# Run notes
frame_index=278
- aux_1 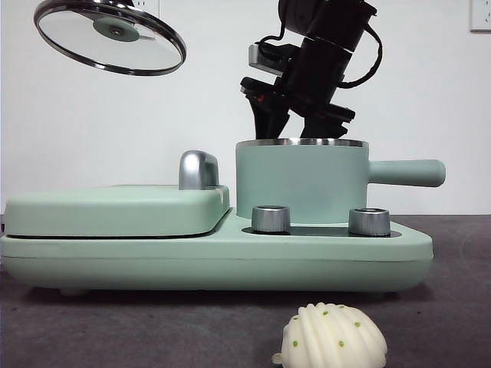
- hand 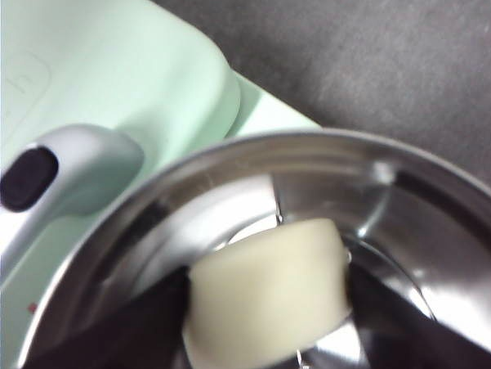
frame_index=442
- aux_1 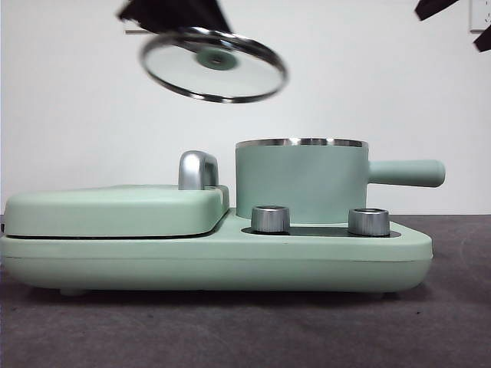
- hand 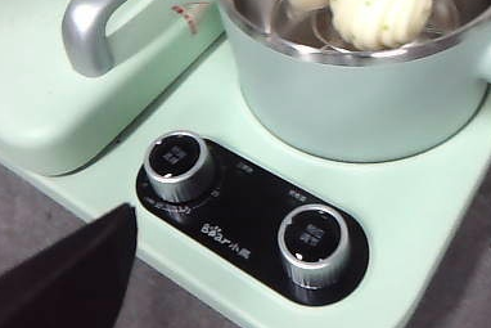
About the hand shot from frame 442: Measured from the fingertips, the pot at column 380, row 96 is 155 mm away.
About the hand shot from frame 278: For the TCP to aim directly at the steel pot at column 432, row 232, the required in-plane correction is 46 mm to the right and 22 mm up.
